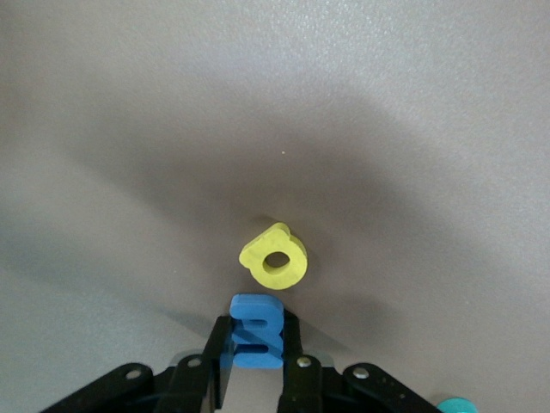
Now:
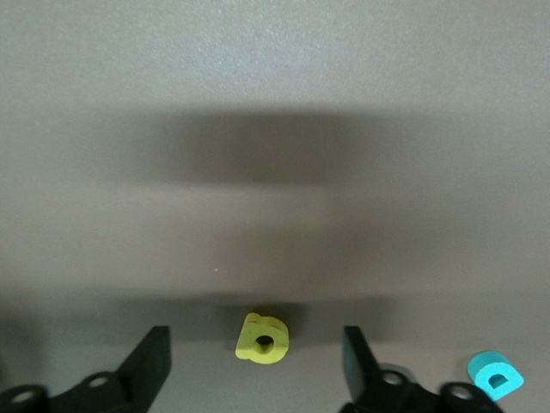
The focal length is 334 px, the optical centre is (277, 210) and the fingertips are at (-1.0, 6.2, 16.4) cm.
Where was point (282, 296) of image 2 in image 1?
[322, 221]
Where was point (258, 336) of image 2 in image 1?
[278, 250]
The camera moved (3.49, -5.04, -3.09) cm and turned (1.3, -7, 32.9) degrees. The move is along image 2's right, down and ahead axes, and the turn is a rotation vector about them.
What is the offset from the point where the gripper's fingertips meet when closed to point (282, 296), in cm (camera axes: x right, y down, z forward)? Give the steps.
Same point in image 1: (322, 221)
Lens distortion: small
With the camera's turn undone = (322, 221) rotated by (-1.3, 7, -32.9) degrees = (363, 190)
Disparity in y = 190 - 296 = -106 px
Pixels from centre = 190 - 210 = -20 px
Depth = (focal length · move down - pixels from centre · move ahead) / disparity = (334 · (-5.04) - (-20) · (-3.09)) / (-106) = (-1683.36 - 61.8) / (-106) = -1745.16 / (-106) = 16.5 cm
Right of the camera = (x - centre x) · depth / focal length = (282 - 277) · 16.5 / 334 = 0.2 cm
Down from the camera = (y - centre y) · depth / focal length = (296 - 210) · 16.5 / 334 = 4.2 cm
From the fingertips = (right, down, depth) - fingertips = (0.2, 4.2, 16.5) - (-1.0, 6.2, 16.4) = (1.2, -2.0, 0.1) cm
Between the fingers? no
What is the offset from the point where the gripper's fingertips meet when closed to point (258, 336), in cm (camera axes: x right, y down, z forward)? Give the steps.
Same point in image 1: (278, 250)
Lens distortion: small
With the camera's turn undone = (278, 250) rotated by (-1.3, 7, -32.9) degrees = (341, 239)
Disparity in y = 239 - 336 = -97 px
Pixels from centre = 239 - 210 = 29 px
Depth = (focal length · move down - pixels from centre · move ahead) / disparity = (334 · (-5.04) - 29 · (-3.09)) / (-97) = (-1683.36 - (-89.61)) / (-97) = -1593.75 / (-97) = 16.4 cm
Right of the camera = (x - centre x) · depth / focal length = (258 - 277) · 16.4 / 334 = -0.9 cm
Down from the camera = (y - centre y) · depth / focal length = (336 - 210) · 16.4 / 334 = 6.2 cm
From the fingertips = (right, down, depth) - fingertips = (-0.9, 6.2, 16.4) - (-1.0, 6.2, 16.4) = (0.1, 0.0, 0.0) cm
Between the fingers? yes
